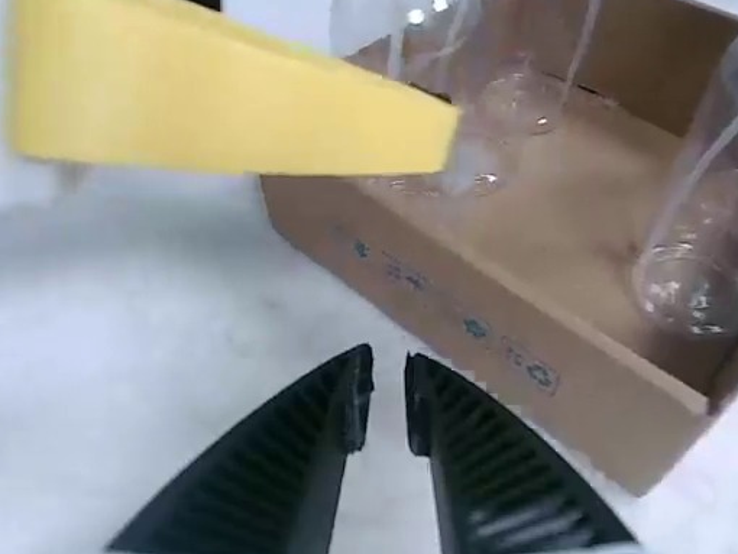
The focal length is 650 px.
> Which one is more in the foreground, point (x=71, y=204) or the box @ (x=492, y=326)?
The box @ (x=492, y=326) sits closer.
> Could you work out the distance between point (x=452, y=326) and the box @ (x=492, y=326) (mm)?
Close to 19mm.
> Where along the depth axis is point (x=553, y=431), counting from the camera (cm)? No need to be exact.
Depth: 19cm.
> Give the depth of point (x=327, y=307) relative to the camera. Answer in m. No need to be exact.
0.23m, roughly.
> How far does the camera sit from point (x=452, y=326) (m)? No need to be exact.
Approximately 0.19m.
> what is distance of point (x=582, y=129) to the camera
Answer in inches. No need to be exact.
Around 11in.
